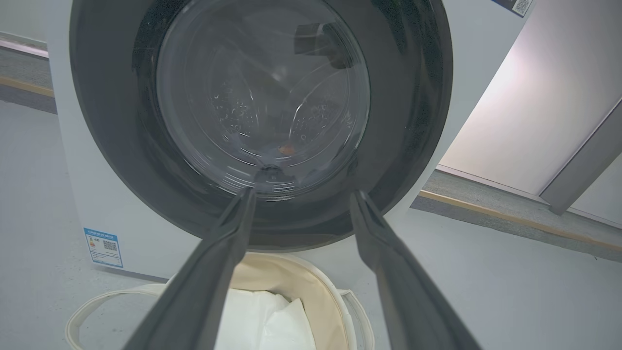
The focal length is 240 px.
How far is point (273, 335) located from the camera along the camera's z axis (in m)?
0.455

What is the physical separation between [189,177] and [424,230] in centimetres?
104.7

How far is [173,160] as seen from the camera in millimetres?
378

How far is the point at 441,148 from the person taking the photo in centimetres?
39.0

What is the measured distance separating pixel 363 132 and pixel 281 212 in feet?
0.634

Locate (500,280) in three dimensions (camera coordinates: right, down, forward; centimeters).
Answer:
(78.3, 44.7, 95.5)

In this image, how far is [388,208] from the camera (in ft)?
1.280

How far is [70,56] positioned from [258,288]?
495 mm

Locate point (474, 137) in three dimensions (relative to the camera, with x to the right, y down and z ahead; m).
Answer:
(0.972, -0.200, 1.396)

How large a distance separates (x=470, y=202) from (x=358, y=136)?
114.4cm

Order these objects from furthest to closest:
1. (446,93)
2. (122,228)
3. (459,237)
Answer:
1. (459,237)
2. (122,228)
3. (446,93)

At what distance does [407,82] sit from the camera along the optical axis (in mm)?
302

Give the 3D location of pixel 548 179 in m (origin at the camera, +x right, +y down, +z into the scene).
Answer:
(1.477, 0.045, 1.420)

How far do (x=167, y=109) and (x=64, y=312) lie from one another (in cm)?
49.6

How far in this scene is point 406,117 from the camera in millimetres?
323

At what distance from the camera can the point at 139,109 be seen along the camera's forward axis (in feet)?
1.106

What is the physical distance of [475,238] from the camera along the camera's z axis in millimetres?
1167

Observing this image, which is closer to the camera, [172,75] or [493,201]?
[172,75]

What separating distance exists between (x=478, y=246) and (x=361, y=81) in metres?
1.174

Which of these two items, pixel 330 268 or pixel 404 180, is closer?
pixel 404 180

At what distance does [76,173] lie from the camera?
408 mm

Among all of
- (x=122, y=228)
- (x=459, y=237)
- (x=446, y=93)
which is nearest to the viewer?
(x=446, y=93)

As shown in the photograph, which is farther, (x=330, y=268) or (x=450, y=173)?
(x=450, y=173)
